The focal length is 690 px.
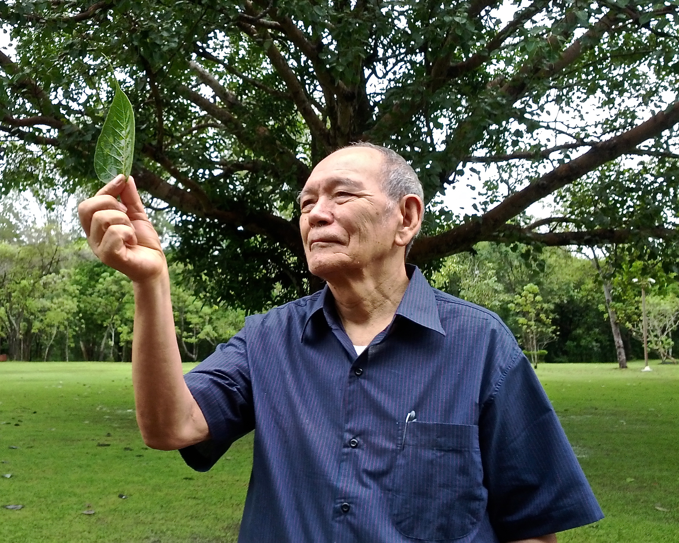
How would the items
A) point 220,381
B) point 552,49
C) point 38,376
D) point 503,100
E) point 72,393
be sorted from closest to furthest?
point 220,381 < point 552,49 < point 503,100 < point 72,393 < point 38,376

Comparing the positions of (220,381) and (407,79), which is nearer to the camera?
(220,381)

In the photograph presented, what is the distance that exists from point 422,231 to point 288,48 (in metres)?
2.41

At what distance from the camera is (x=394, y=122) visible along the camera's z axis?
5.86 m

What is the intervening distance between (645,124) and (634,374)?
46.7 ft

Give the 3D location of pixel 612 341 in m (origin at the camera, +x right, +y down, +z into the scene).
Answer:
(7.61, 1.94, 19.17)

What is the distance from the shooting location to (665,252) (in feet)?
23.5

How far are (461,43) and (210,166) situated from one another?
3107mm

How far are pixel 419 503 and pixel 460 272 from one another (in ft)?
32.2

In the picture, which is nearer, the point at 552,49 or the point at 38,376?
the point at 552,49

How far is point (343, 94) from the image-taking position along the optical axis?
654cm

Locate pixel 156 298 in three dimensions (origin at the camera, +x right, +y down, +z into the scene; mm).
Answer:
(-351, 53, 1320)

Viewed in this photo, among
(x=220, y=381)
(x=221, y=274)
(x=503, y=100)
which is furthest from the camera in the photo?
(x=221, y=274)

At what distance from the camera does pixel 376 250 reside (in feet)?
5.37

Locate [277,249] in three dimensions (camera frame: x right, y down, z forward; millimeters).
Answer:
(-770, -274, 8594)

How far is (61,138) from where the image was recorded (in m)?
5.47

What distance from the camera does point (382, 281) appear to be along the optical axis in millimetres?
1665

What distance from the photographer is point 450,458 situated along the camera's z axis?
1390mm

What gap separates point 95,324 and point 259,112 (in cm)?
1610

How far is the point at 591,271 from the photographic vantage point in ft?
35.7

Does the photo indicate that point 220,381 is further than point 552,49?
No

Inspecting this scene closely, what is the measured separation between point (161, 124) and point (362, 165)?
4.66 meters

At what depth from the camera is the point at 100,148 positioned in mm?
1334
